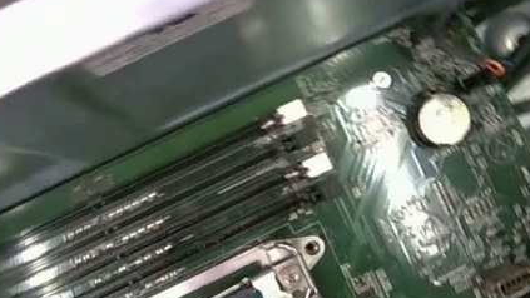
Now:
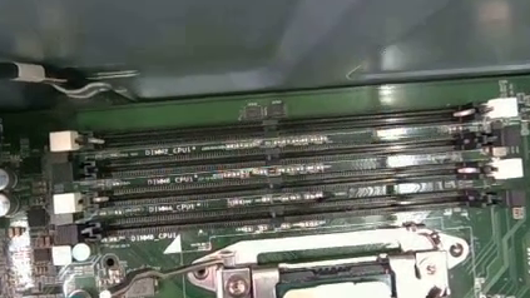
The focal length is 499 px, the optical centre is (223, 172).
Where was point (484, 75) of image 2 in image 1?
[280, 79]
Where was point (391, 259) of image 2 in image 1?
[253, 281]
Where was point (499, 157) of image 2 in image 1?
[308, 156]
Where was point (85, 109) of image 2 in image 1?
out of view
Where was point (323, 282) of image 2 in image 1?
out of view
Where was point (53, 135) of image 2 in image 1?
out of view
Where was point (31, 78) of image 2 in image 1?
out of view
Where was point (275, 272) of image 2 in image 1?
out of view
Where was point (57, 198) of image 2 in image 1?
out of view
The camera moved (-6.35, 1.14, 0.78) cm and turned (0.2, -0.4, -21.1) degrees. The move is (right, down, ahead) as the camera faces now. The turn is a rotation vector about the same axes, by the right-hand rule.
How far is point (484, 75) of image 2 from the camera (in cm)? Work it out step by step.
In image 1: (280, 79)
Lens distortion: small
Corrected for the turn = (280, 79) rotated by (-0.2, 0.4, 21.1) degrees = (313, 108)
Parallax in x = 313 - 484 = -171 px
Pixels from centre = 313 - 223 = 90 px
Depth = (focal length × move right - pixels from centre × move ahead) / parallax = (499 × (-6.35) - 90 × 0.78) / (-171) = (-3168.65 - 70.2) / (-171) = -3238.85 / (-171) = 18.9 cm
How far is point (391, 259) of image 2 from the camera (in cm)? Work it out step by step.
In image 1: (253, 281)
Lens distortion: small
Corrected for the turn = (253, 281) rotated by (-0.2, 0.4, 21.1) degrees = (215, 287)
Parallax in x = 215 - 391 = -176 px
Pixels from centre = 215 - 223 = -8 px
Depth = (focal length × move right - pixels from centre × move ahead) / parallax = (499 × (-6.35) - (-8) × 0.78) / (-176) = (-3168.65 - (-6.24)) / (-176) = -3162.41 / (-176) = 18.0 cm
